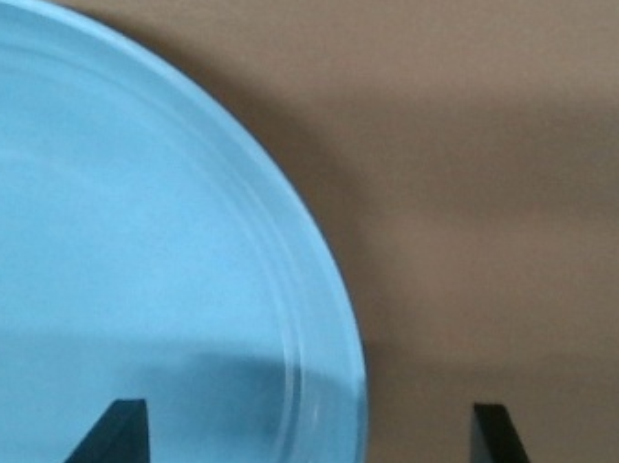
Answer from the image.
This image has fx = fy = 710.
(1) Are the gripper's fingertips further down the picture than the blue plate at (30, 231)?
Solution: Yes
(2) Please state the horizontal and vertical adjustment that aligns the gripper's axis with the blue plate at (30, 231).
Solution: 7.0 cm to the left, 4.5 cm up
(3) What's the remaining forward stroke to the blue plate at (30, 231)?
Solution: Approximately 1.5 cm
